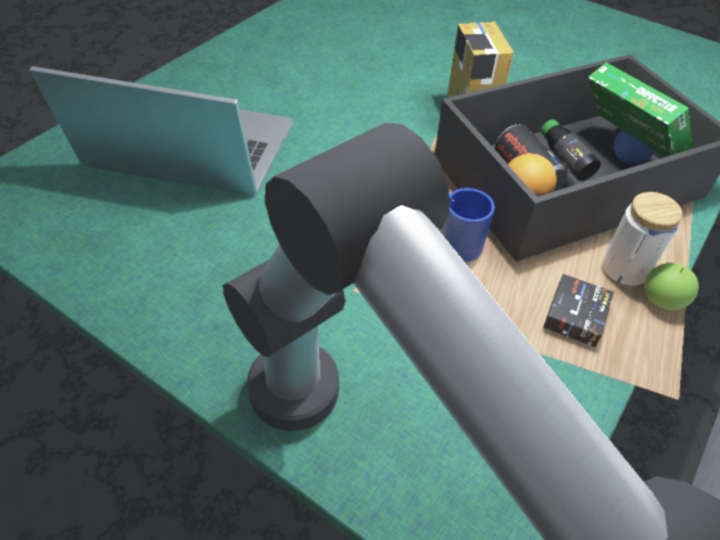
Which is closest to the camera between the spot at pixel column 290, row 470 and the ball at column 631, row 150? the spot at pixel column 290, row 470
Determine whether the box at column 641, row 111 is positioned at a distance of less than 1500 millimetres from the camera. yes
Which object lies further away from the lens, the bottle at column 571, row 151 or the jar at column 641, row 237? the bottle
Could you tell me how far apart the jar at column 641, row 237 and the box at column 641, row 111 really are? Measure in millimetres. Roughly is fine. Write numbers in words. two hundred thirty-eight millimetres
